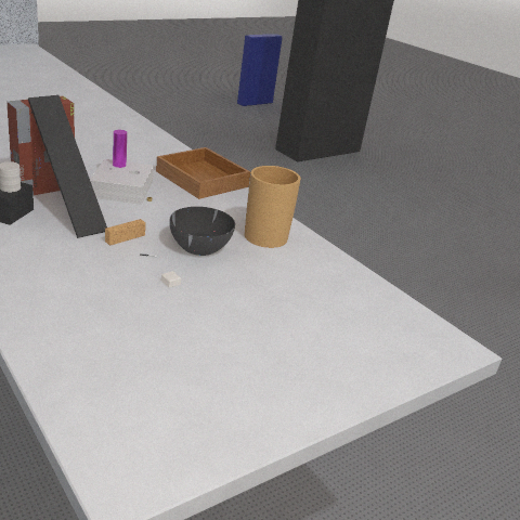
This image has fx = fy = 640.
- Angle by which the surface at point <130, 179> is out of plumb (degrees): 87°
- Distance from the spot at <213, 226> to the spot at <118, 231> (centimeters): 16.3 centimeters
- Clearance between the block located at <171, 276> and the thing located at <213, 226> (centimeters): 6.3 centimeters
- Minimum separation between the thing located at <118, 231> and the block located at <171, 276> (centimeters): 12.7 centimeters
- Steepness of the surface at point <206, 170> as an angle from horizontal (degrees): 0°
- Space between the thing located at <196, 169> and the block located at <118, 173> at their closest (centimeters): 3.4 centimeters
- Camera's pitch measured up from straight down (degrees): 60°
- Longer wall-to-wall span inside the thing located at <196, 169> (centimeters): 13.4 centimeters
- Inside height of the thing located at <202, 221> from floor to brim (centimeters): 4.1 centimeters
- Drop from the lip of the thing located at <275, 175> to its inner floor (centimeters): 10.8 centimeters
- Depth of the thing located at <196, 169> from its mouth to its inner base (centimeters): 2.7 centimeters
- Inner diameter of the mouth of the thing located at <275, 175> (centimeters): 7.3 centimeters
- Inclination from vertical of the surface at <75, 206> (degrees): 48°
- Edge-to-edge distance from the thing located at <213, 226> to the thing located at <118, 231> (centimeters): 4.4 centimeters
